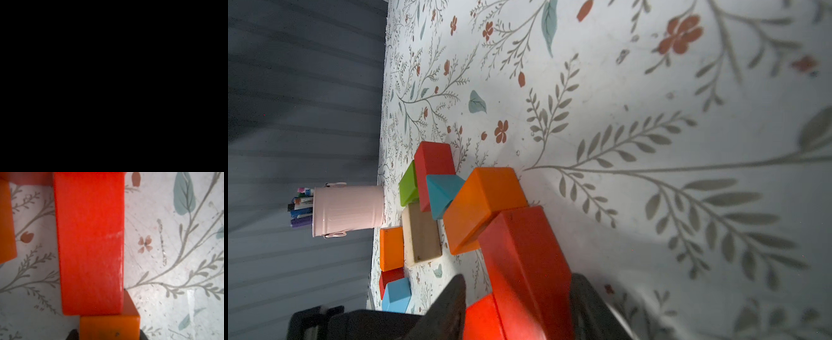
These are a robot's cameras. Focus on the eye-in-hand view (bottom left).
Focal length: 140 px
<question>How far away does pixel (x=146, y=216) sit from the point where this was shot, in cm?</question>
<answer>9.1 cm</answer>
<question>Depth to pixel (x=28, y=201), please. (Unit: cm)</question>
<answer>8.0 cm</answer>
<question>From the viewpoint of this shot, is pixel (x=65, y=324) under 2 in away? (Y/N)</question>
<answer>N</answer>
